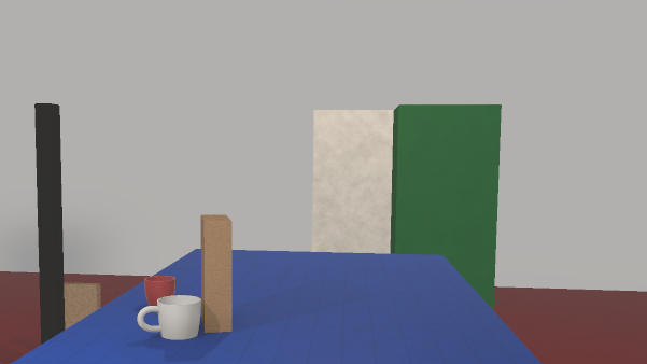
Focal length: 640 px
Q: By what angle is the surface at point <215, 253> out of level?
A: 90°.
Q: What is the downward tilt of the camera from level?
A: 3°.
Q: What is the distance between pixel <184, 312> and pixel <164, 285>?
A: 0.217 metres.
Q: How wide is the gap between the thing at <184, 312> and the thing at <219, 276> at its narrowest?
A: 0.006 metres.
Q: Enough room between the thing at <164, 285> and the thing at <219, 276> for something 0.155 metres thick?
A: No.
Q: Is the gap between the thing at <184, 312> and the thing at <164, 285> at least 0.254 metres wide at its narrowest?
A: No.
